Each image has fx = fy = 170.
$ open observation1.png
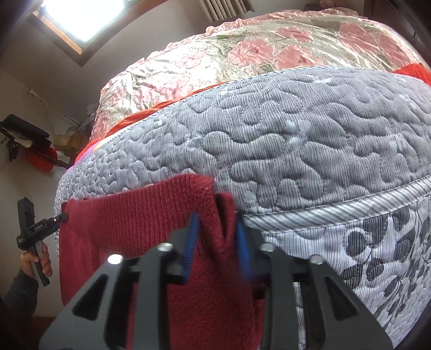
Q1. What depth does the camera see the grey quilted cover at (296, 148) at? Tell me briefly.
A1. Around 10.6cm.

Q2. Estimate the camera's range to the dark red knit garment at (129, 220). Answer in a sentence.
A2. I'd estimate 15.4cm.

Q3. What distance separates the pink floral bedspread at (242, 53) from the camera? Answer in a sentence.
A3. I'd say 52.2cm.

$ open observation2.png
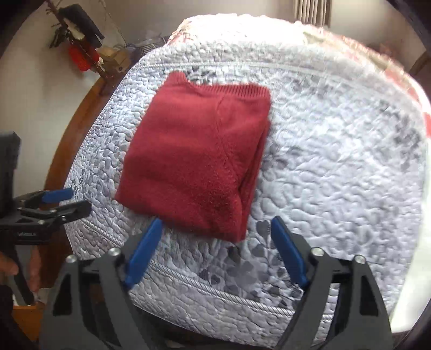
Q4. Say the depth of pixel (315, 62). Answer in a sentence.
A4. The depth is 28.4cm.

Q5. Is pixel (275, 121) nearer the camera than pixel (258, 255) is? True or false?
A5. False

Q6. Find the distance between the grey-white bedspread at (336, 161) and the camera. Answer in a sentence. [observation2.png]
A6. The grey-white bedspread at (336, 161) sits about 24.8cm away.

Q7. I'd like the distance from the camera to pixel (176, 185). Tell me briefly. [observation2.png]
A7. Close to 24.7cm.

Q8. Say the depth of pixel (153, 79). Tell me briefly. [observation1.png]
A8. About 69.1cm from the camera.

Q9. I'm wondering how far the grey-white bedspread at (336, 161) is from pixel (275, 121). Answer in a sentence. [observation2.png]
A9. The distance is about 14.2cm.

